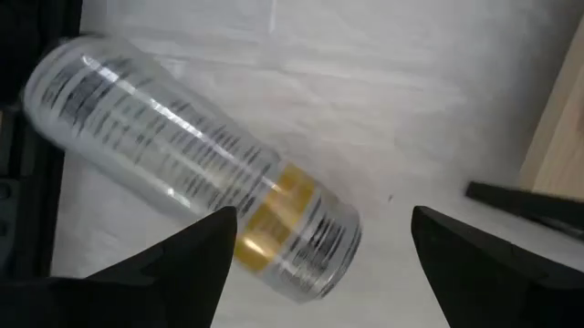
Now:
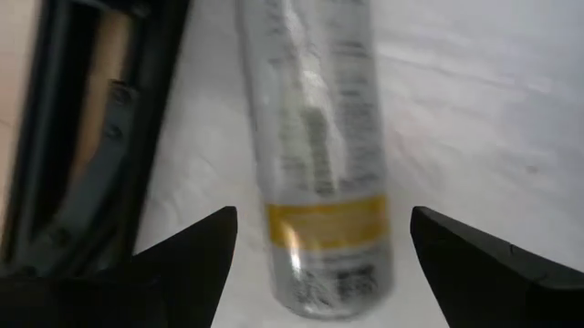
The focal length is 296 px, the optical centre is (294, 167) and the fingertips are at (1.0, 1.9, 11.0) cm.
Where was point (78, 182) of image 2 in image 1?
out of view
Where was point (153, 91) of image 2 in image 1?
[37, 176]
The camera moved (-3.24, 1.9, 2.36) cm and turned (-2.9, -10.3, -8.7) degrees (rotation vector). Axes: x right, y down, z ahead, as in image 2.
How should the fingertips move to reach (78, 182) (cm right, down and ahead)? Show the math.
Same point in image 1: out of view, so can't triangulate
Estimated depth ≈ 15.8 cm
Right of the camera ≈ -11.7 cm
Down from the camera ≈ 0.8 cm
From the fingertips = (right, down, depth) - fingertips = (-11.7, 0.8, 15.8) - (1.0, 1.9, 11.0) = (-12.7, -1.1, 4.8) cm
Between the fingers? no
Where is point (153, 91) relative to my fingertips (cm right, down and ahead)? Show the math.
Same point in image 1: (37, 176)
Lens distortion: small
Without the rotation = (37, 176) rotated by (2.9, 10.3, 8.7) degrees = (120, 130)
Shift in y = 130 - 91 = 39 px
Pixels from centre = 130 - 167 = -37 px
Depth = (focal length * move down - pixels from centre * move ahead) / shift = (296 * 1.9 - (-37) * 2.36) / 39 = (562.4 - (-87.32)) / 39 = 649.72 / 39 = 16.7 cm
Right of the camera = (x - centre x) * depth / focal length = (153 - 294) * 16.7 / 296 = -8.0 cm
Down from the camera = (y - centre y) * depth / focal length = (91 - 167) * 16.7 / 296 = -4.3 cm
From the fingertips = (right, down, depth) - fingertips = (-8.0, -4.3, 16.7) - (1.0, 1.9, 11.0) = (-9.0, -6.2, 5.7) cm
Between the fingers? no
